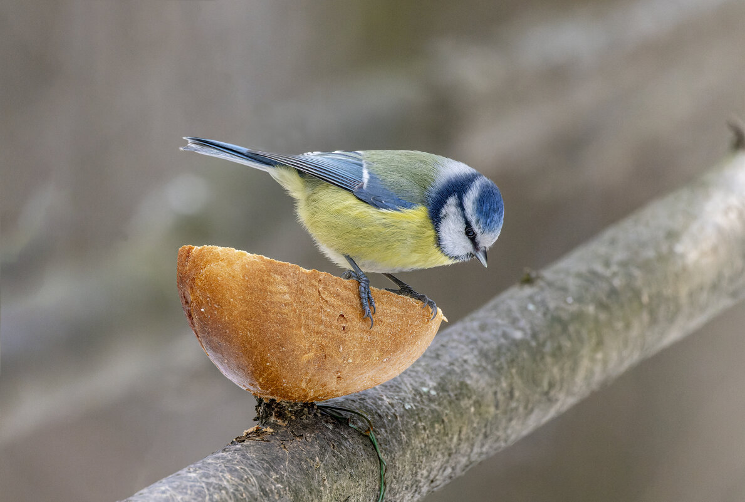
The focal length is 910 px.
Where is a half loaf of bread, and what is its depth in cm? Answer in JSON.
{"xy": [296, 326], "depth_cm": 27.6}
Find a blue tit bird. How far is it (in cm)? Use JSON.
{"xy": [382, 209], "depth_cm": 32.9}
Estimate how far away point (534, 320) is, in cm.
39.9
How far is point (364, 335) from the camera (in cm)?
28.5
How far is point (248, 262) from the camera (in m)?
0.272
